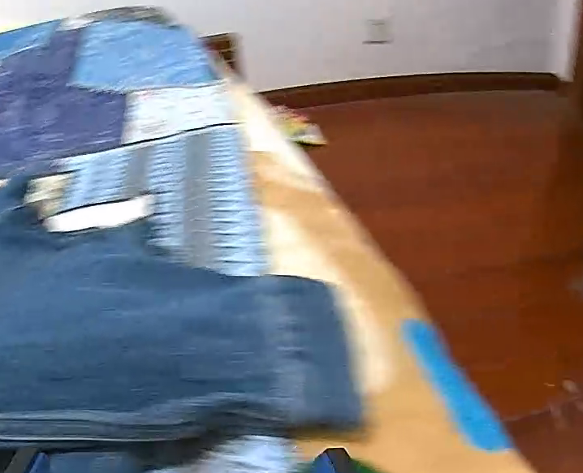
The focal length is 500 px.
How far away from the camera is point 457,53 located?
5.703ft

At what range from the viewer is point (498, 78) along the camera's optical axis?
1829 millimetres

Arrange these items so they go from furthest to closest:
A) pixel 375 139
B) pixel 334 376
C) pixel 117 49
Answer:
pixel 375 139 → pixel 117 49 → pixel 334 376

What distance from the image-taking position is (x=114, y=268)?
0.30 m

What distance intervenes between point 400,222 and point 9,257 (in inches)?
39.84

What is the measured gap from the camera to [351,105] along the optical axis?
1.71m

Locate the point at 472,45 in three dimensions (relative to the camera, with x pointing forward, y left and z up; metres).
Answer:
(1.731, -0.709, 0.737)

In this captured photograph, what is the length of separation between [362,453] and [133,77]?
1.945ft

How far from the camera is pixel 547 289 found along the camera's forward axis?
105.0cm

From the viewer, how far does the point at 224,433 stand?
0.744 feet

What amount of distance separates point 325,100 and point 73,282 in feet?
5.04

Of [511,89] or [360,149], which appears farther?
[511,89]

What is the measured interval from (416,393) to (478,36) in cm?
180.2

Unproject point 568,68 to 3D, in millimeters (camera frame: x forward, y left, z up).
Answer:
(1810, -1198, 750)

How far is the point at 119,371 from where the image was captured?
22.0cm

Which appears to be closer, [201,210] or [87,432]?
[87,432]

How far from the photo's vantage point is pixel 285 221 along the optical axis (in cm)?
36.7
